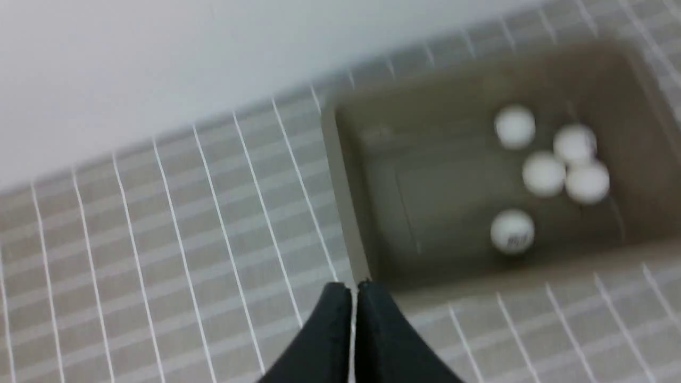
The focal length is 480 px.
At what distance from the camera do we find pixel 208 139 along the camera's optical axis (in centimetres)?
54.4

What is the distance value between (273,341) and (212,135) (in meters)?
0.237

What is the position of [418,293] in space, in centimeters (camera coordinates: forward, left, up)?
(39.1, -6.2, -7.9)

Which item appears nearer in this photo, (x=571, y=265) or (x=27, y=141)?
(x=571, y=265)

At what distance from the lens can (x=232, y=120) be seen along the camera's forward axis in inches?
21.61

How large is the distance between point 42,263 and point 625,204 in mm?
609

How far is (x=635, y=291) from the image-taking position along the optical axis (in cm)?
46.4

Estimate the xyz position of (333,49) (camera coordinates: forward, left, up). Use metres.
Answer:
(0.520, 0.010, 0.161)

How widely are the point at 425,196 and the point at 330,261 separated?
12.1cm

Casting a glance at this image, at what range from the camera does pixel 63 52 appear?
0.383 m

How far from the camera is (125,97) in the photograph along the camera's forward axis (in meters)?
0.467

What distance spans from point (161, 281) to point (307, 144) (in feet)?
0.694

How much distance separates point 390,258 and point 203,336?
0.201m

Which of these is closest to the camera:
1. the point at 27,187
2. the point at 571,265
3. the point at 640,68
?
the point at 571,265

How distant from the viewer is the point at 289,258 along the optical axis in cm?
49.6

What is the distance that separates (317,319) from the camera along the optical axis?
0.310 feet

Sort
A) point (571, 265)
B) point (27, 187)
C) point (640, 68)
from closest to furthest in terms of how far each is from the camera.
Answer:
point (571, 265) < point (640, 68) < point (27, 187)

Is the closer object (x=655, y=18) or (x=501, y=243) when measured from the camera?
(x=501, y=243)

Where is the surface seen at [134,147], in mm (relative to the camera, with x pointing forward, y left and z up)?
(548, 236, 57)

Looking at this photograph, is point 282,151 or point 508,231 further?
point 282,151

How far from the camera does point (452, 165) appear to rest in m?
0.508

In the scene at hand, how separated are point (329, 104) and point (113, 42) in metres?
0.187

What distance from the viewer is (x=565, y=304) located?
0.463 m
